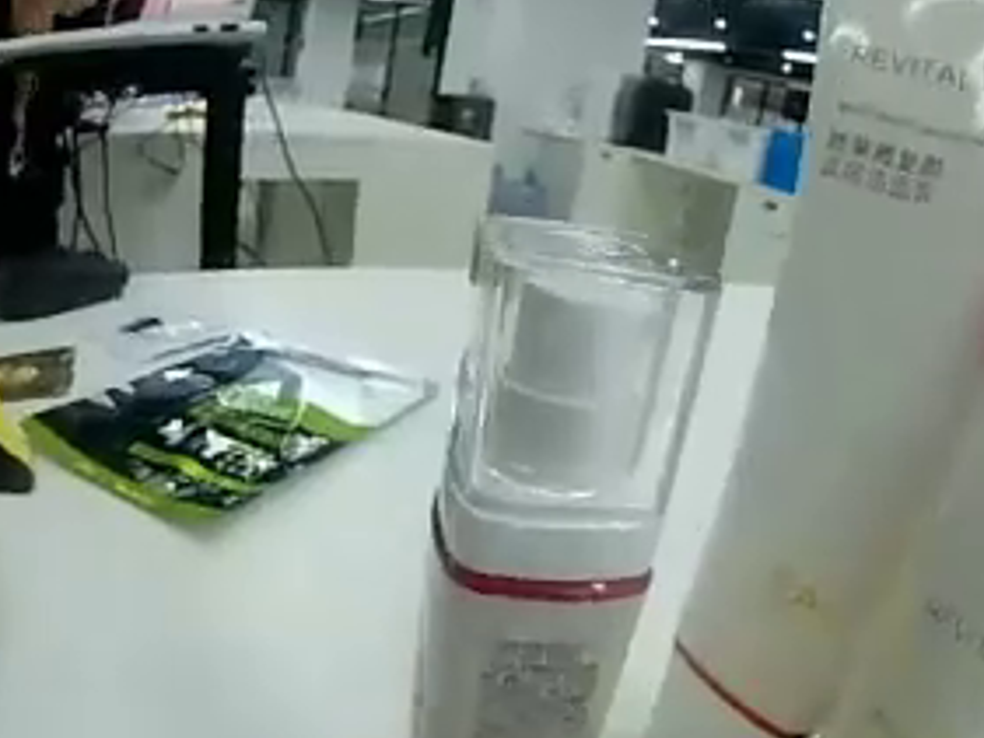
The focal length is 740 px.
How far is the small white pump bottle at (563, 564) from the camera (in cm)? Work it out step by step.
True size: about 2.9 cm
Edges: (434, 536), (649, 584)
Size in pixels = sqrt((649 - 434)^2 + (584 - 536)^2) = 220 px
Distance from the camera = focal length * true size / size in pixels = 740 * 2.9 / 220 = 9.8 cm
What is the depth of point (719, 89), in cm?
480.0
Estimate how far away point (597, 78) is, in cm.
424.5
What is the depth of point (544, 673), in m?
0.10
